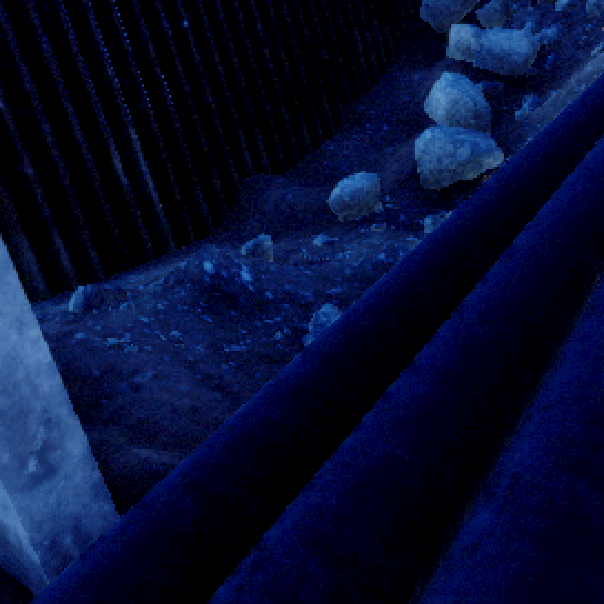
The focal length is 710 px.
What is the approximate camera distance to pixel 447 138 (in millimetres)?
11763

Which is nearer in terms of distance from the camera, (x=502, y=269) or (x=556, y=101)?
(x=502, y=269)

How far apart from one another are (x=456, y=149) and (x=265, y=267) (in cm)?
451

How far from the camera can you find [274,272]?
876cm

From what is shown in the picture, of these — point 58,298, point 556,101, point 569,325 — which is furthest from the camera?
point 556,101

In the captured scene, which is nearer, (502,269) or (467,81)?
(502,269)

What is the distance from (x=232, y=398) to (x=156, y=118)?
20.6 feet

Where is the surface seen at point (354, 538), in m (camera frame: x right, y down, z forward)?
(0.19, 0.97, 3.00)

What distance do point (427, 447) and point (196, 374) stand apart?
3454mm

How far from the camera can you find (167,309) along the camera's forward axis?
7.26m

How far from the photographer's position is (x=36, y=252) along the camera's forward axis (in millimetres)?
9196

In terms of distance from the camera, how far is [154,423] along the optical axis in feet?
18.9

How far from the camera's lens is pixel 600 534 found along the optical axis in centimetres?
275

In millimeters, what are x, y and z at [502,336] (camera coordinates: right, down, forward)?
(1131, 195, 4363)

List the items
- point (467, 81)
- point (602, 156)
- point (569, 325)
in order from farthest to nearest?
point (467, 81)
point (602, 156)
point (569, 325)

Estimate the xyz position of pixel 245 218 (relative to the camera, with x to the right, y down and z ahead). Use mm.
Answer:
(-1017, -1404, 11845)

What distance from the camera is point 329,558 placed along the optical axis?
290 cm

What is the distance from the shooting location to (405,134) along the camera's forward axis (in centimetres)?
1462

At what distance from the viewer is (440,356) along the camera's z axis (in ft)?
13.7

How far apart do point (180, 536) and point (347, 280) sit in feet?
19.4

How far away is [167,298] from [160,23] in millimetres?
5836

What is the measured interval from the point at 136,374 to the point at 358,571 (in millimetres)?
3763
